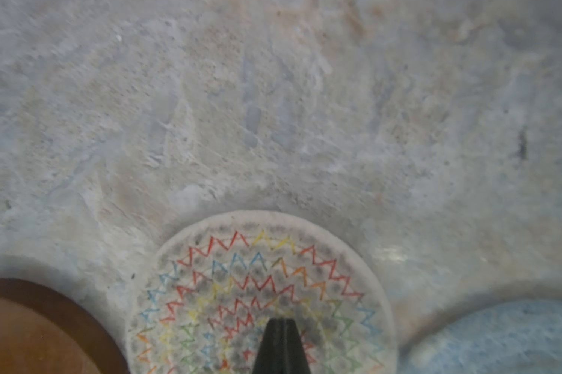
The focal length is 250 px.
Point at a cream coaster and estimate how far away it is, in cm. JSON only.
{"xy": [259, 276], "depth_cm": 9.9}
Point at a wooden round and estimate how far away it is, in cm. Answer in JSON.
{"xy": [17, 346], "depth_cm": 11.1}
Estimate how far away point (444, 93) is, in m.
0.08
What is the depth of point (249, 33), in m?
0.09
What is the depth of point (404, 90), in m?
0.08
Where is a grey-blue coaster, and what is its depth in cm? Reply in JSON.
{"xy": [524, 354], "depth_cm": 9.5}
